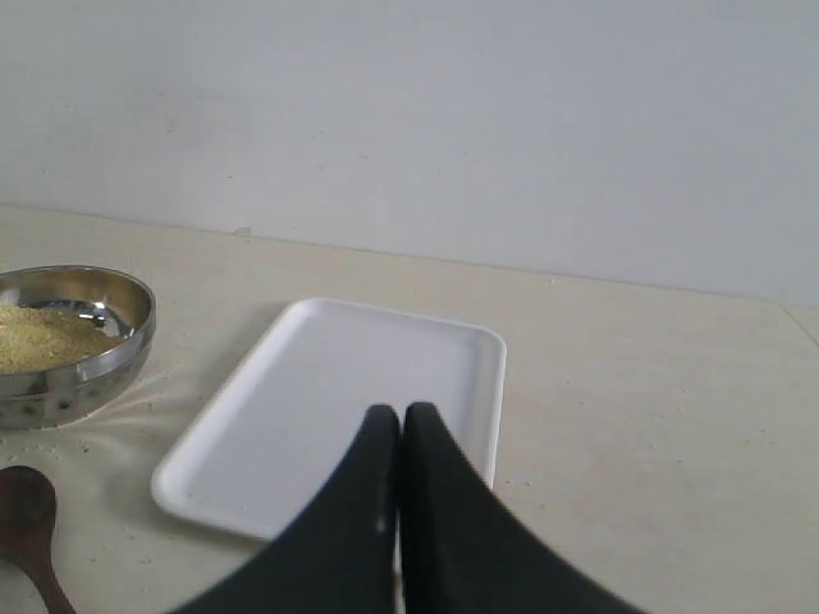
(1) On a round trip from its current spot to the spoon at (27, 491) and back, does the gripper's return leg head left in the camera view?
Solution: no
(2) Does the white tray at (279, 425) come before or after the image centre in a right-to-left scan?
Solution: after
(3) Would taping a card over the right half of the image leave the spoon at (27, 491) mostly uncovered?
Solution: yes
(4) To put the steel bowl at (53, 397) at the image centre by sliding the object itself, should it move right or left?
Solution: right
